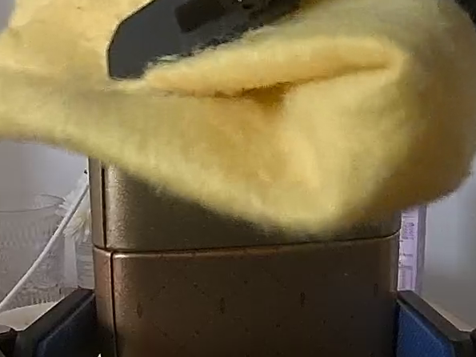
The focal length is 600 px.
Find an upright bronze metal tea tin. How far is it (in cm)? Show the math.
Location: (246, 341)
Opposite edges: (96, 315), (393, 319)
Size in pixels = √((393 - 96)² + (319 - 315)²) = 297 px
Real size ≈ 5.9 cm
Distance from the camera = focal length × real size / size in pixels = 600 × 5.9 / 297 = 11.9 cm
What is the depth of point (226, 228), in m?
0.111
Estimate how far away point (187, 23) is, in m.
0.131
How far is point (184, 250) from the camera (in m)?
0.109
